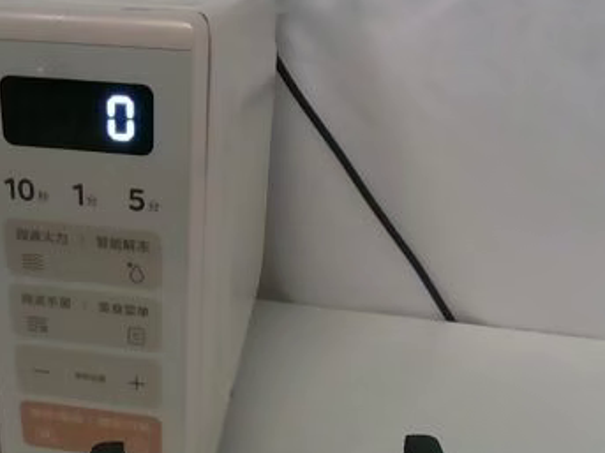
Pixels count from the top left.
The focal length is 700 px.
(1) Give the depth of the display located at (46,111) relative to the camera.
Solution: About 232 mm.
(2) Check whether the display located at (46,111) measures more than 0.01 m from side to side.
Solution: Yes.
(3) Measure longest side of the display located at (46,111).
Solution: About 51 mm.
